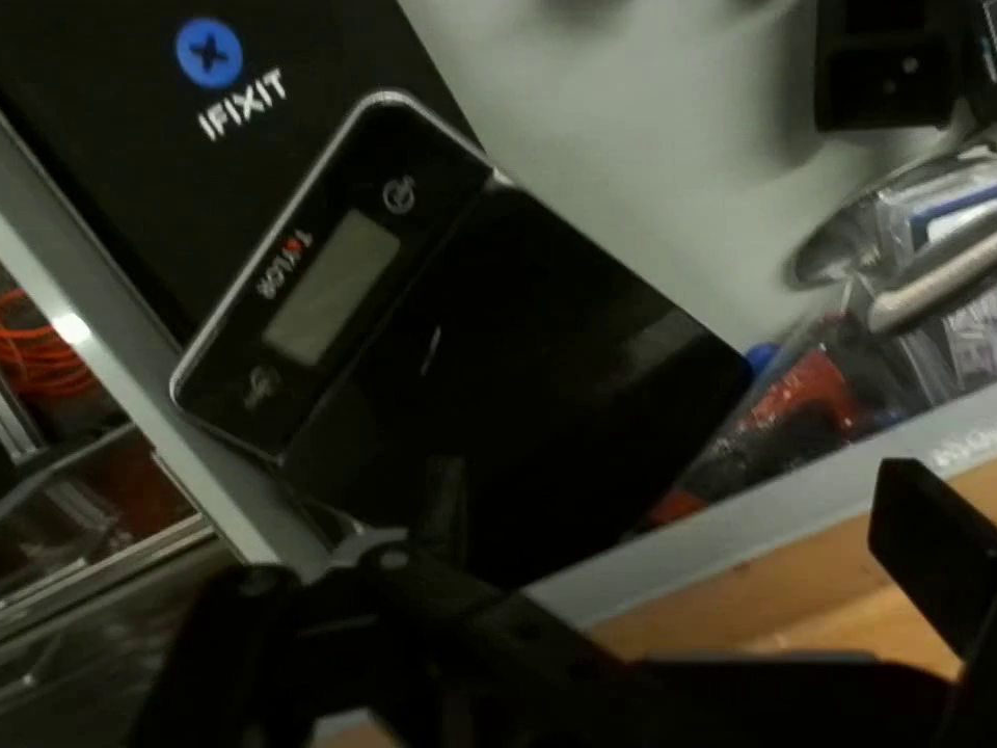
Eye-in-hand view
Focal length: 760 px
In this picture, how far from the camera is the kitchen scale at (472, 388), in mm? The kitchen scale at (472, 388) sits about 296 millimeters away.
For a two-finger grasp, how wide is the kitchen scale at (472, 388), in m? Somewhere near 0.191 meters.
